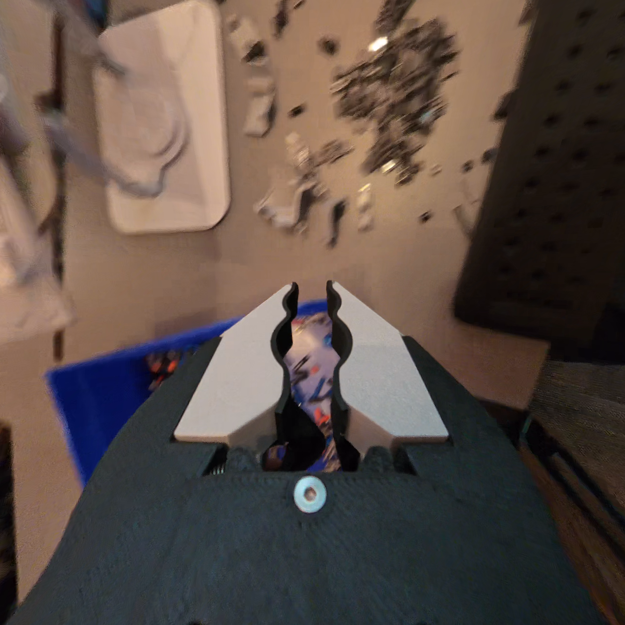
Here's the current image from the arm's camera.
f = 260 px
Q1. From the camera's point of view, is the perforated panel at (558, 169) more than 4 inches away?
A1. Yes.

Q2. distance camera the blue bin at (101, 382)
A2. It's roughly 11.6 inches from the lens.

Q3. Which has the larger depth value, the spot at pixel (428, 437) or the spot at pixel (562, 512)?
A3. Farther: the spot at pixel (562, 512)

Q4. what depth is the white tray at (162, 128) at
A4. Close to 11.3 inches.

Q5. Can you tell how far the spot at pixel (470, 388) is from the camera?
A5. It's 9.7 inches away.

